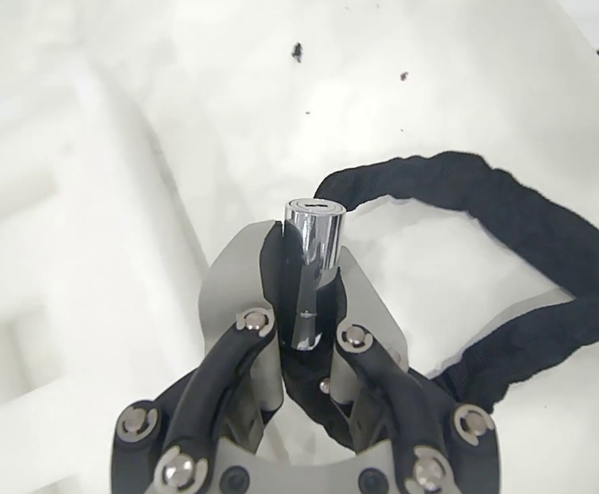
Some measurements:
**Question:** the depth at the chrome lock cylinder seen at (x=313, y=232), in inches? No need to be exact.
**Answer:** 4

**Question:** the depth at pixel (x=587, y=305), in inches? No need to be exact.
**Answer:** 6

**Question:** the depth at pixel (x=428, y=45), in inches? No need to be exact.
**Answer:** 8

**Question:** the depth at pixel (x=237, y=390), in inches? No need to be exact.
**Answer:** 3

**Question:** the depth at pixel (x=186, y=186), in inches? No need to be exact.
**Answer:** 8

